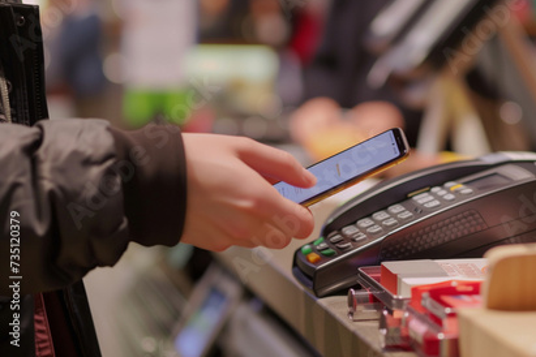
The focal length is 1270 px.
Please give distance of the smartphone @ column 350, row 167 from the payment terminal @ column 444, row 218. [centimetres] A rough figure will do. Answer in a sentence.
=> Measured point to point, the smartphone @ column 350, row 167 and the payment terminal @ column 444, row 218 are 8 centimeters apart.
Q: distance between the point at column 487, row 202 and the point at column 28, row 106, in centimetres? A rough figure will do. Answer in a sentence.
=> A string stretched from the point at column 487, row 202 to the point at column 28, row 106 would measure 33 centimeters.
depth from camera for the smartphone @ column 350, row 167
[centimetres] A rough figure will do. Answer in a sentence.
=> Looking through the camera, the smartphone @ column 350, row 167 is about 81 centimeters away.
